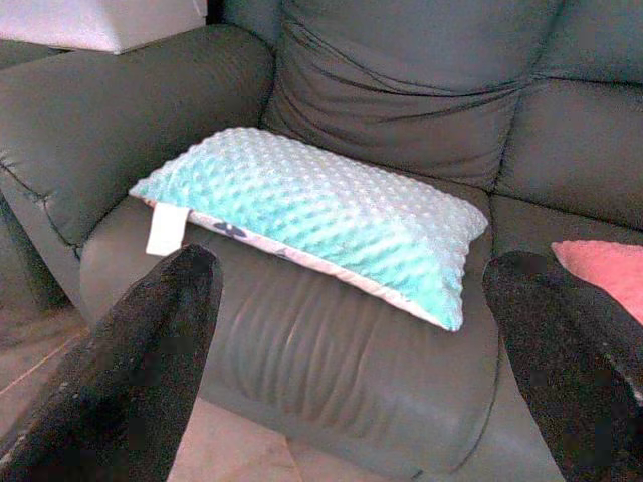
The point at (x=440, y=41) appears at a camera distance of 74 cm.
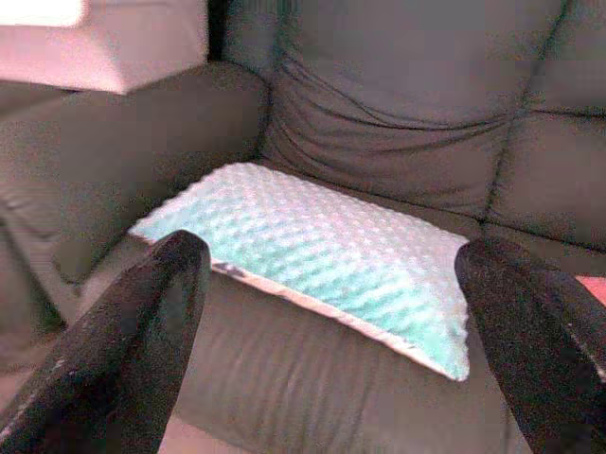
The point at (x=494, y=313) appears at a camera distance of 9 cm.
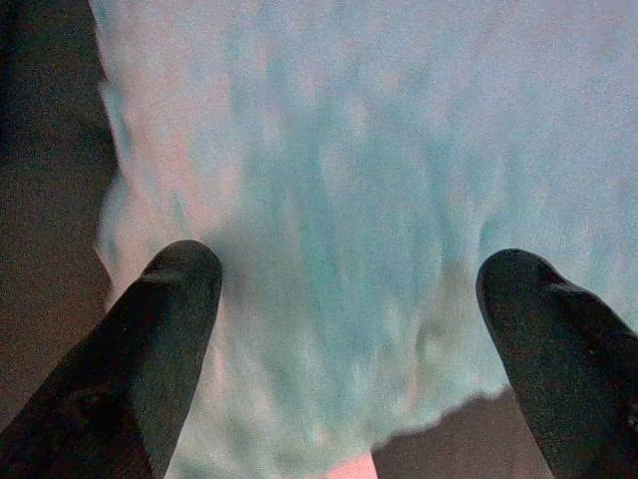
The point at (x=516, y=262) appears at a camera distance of 9 cm.
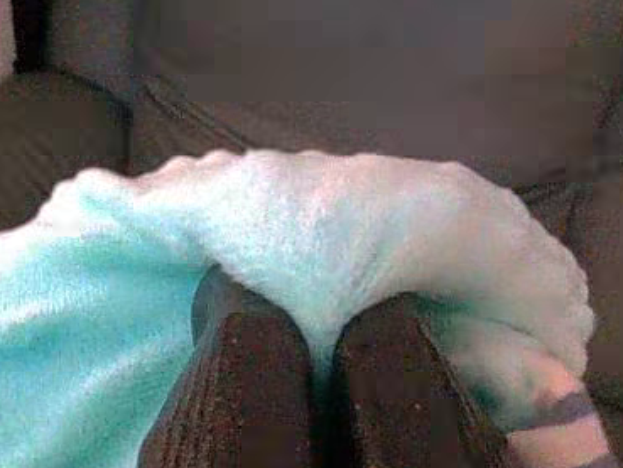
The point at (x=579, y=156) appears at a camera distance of 69 cm.
